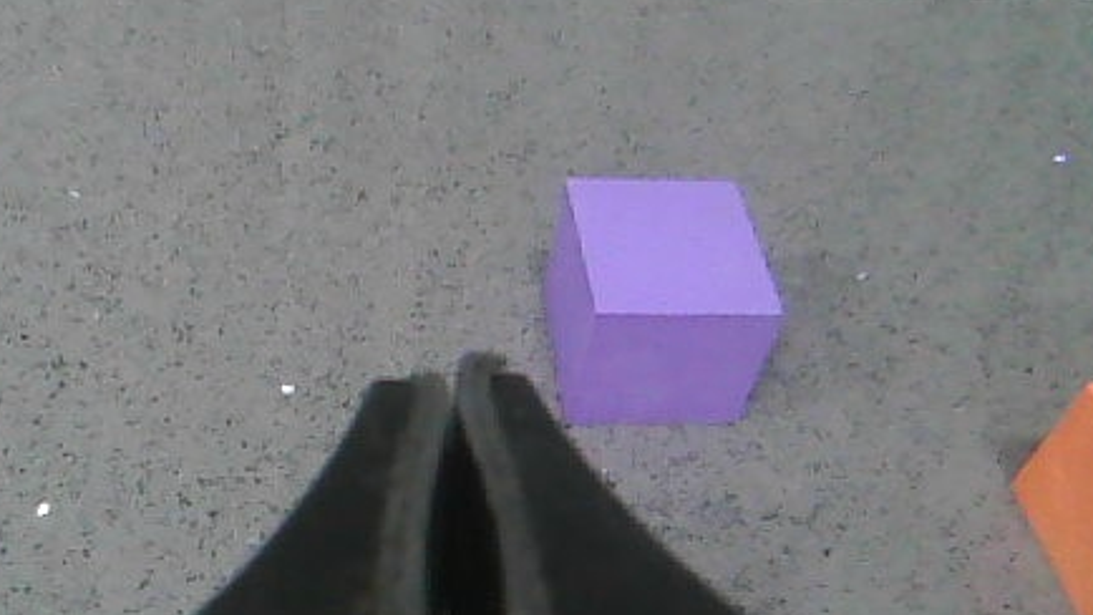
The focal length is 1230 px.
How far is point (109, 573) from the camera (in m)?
0.370
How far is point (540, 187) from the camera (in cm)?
50.8
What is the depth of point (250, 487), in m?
0.395
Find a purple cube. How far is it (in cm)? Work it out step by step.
Position in the image: (661, 291)
Opposite edges: (664, 180), (664, 422)
Apparent size = 422 − 180 = 242 px
Physical size ≈ 8.2 cm
Distance from the camera = focal length × physical size / apparent size = 1230 × 8.2 / 242 = 41.7 cm
